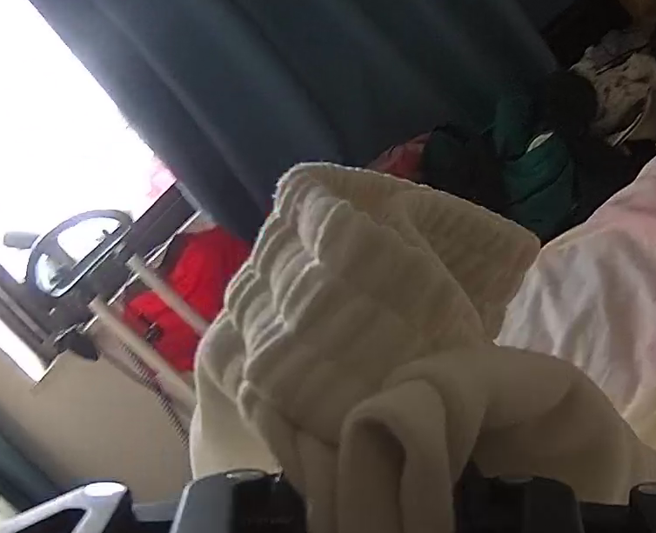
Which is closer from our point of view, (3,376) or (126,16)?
(126,16)

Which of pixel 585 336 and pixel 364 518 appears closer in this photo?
pixel 364 518

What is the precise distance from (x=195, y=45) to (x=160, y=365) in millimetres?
767

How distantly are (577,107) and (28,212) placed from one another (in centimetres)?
155.2

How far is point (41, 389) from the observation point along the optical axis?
1.825m

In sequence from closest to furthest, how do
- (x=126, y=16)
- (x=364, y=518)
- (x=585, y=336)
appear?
(x=364, y=518) < (x=585, y=336) < (x=126, y=16)

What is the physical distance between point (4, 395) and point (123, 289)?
2.712 ft

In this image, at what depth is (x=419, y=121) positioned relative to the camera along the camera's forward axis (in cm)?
155.5

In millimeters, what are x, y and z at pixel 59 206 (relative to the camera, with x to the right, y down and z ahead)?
(-804, -184, 1822)

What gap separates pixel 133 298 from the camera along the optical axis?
4.552 feet

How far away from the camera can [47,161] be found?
177.4 cm

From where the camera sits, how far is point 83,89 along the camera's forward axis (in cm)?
169.9

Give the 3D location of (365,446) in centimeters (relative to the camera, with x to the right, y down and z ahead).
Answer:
(0.6, 2.9, 10.2)

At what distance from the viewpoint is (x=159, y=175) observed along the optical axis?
1.770 metres

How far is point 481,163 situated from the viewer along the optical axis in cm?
118.4

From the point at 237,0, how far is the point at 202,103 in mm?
266

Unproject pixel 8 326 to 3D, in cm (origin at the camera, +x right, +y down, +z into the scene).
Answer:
(-100.3, 17.8, 184.9)

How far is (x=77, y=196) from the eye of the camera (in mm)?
1809

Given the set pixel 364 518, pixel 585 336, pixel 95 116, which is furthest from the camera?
pixel 95 116

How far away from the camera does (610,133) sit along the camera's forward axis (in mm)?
1104

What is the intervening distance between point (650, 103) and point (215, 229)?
901 mm

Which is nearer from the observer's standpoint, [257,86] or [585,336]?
[585,336]

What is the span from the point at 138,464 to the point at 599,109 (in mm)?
1614
